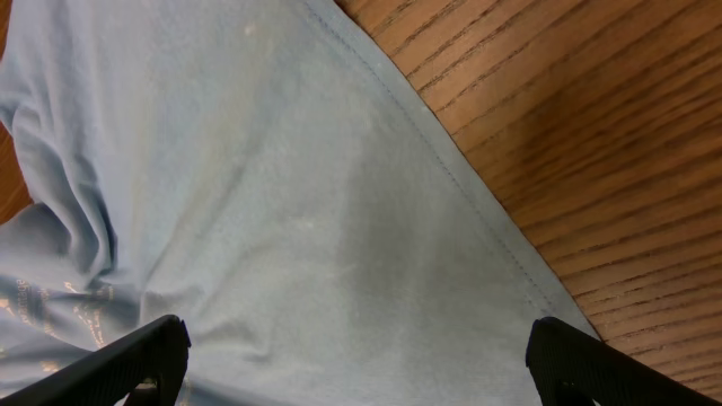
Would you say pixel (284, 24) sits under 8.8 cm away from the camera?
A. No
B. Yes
A
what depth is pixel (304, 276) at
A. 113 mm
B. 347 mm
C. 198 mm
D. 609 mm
C
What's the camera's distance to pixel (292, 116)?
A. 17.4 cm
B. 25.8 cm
A
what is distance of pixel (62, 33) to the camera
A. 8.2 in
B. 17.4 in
A
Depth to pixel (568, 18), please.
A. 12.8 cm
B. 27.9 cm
A
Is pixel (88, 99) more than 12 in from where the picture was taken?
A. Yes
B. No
B
